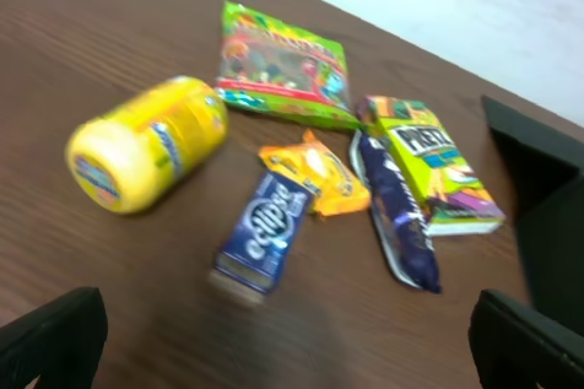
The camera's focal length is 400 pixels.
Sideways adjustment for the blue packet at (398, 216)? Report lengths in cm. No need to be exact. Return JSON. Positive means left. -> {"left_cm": -9}
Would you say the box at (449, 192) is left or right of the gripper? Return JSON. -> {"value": "right"}
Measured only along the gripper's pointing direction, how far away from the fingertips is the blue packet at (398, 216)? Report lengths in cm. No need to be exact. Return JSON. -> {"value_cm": 18}
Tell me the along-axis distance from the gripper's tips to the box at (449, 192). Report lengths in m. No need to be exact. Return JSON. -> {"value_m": 0.21}
